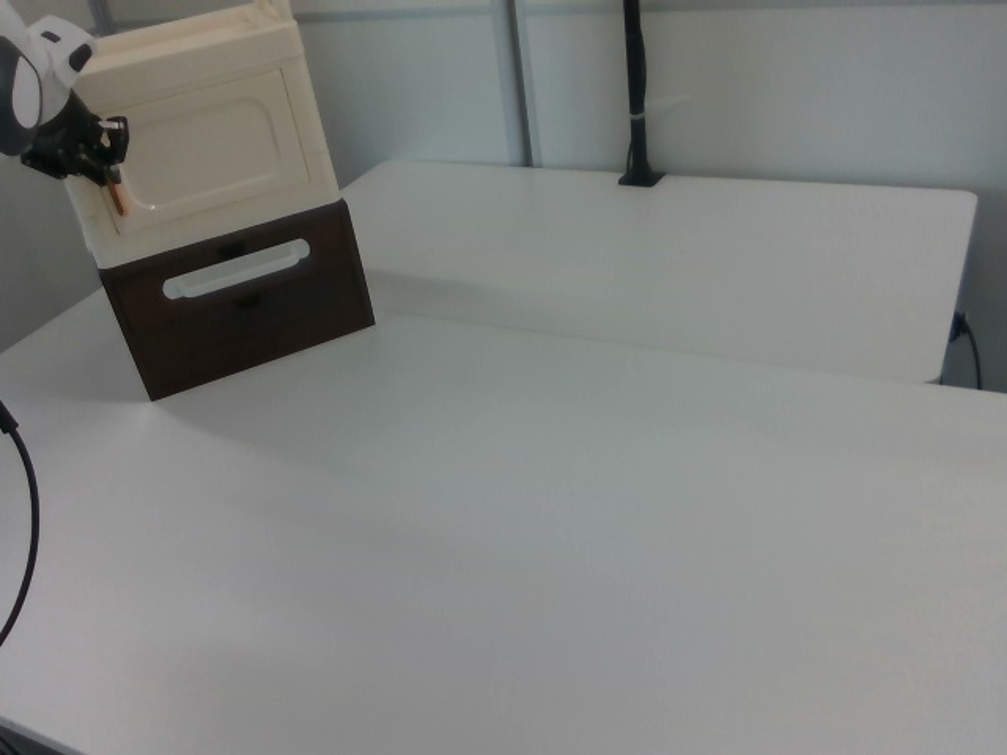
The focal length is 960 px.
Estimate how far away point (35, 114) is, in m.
0.945
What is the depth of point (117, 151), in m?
1.162
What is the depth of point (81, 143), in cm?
112.1
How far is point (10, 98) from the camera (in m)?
0.904
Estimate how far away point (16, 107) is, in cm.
91.4
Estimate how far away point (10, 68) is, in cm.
91.2
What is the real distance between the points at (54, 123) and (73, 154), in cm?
9.7
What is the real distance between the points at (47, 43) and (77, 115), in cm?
8.2
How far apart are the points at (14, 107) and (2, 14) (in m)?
0.099
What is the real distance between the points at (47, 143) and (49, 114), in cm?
5.7
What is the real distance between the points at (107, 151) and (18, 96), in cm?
26.3
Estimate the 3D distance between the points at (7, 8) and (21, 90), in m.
0.090
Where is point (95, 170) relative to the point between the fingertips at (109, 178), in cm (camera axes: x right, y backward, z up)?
-1.0, 2.0, 0.6
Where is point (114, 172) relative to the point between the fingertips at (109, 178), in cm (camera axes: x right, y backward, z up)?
1.5, 2.1, 0.4
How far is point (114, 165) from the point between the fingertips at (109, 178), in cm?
3.9
